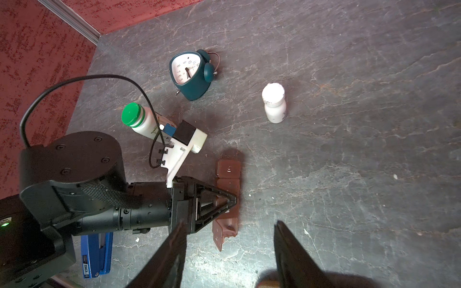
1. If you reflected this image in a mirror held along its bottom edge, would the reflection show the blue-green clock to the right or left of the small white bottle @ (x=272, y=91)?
Left.
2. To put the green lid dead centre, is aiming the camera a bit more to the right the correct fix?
No.
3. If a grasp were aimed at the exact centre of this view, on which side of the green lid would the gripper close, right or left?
Right.
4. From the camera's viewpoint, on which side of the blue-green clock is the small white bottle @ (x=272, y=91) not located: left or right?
Left.
